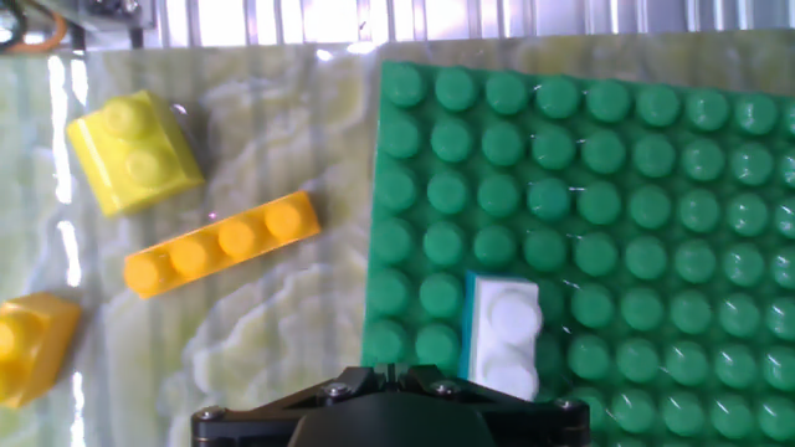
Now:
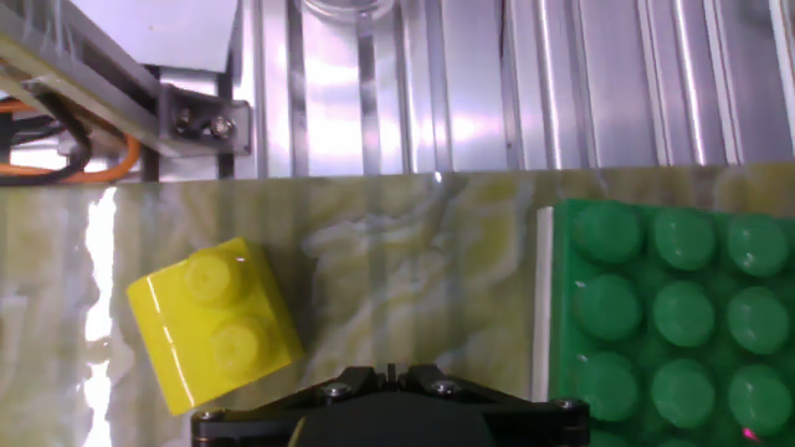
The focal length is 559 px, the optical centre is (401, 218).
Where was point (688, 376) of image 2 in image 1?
[452, 180]
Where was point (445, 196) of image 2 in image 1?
[309, 62]
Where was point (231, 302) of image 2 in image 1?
[138, 135]
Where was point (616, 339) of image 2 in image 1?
[408, 157]
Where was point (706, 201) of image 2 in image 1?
[508, 65]
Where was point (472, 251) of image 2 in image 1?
[330, 105]
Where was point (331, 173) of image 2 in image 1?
[219, 44]
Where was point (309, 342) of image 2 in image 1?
[208, 172]
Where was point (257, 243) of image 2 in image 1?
[163, 99]
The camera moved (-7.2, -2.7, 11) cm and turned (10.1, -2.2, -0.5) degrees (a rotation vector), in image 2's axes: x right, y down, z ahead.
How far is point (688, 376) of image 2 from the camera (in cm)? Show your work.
In image 1: (452, 180)
Lens distortion: small
Without the rotation = (452, 180) rotated by (-10.1, 2.2, 0.5) degrees = (474, 279)
Parallax in x = 474 - 688 = -214 px
Pixels from centre = 474 - 401 = 73 px
Depth = (focal length * move right - pixels from centre * move ahead) / parallax = (559 * (-7.2) - 73 * 11) / (-214) = (-4024.8 - 803) / (-214) = -4827.8 / (-214) = 22.6 cm
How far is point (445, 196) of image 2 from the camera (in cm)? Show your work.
In image 1: (309, 62)
Lens distortion: small
Without the rotation = (309, 62) rotated by (-10.1, 2.2, 0.5) degrees = (334, 164)
Parallax in x = 334 - 445 = -111 px
Pixels from centre = 334 - 401 = -67 px
Depth = (focal length * move right - pixels from centre * move ahead) / parallax = (559 * (-7.2) - (-67) * 11) / (-111) = (-4024.8 - (-737)) / (-111) = -3287.8 / (-111) = 29.6 cm
